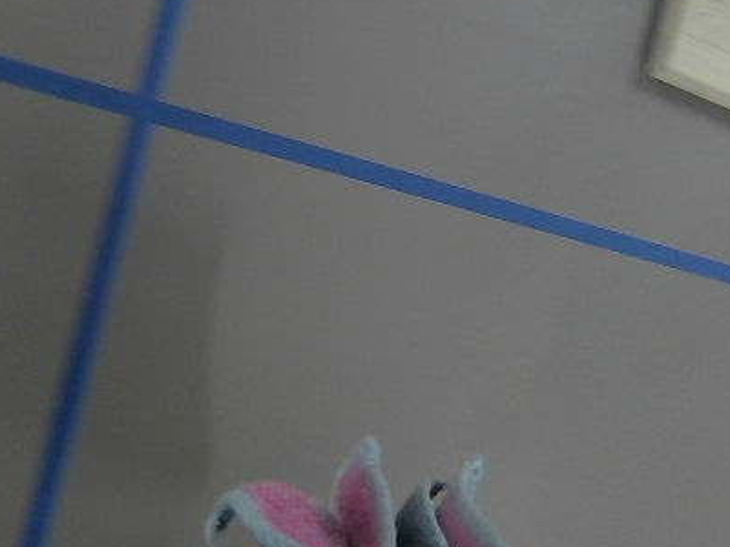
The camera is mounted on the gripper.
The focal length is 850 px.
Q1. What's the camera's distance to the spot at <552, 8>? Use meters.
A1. About 0.426 m from the camera.

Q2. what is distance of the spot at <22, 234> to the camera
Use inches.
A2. That's 13.8 in.

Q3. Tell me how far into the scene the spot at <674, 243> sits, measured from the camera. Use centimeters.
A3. Roughly 45.0 cm.

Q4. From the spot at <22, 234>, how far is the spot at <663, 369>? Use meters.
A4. I'd say 0.321 m.

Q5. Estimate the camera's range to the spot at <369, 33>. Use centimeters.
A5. Around 39.8 cm.

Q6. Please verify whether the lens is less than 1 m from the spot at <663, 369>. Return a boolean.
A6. true

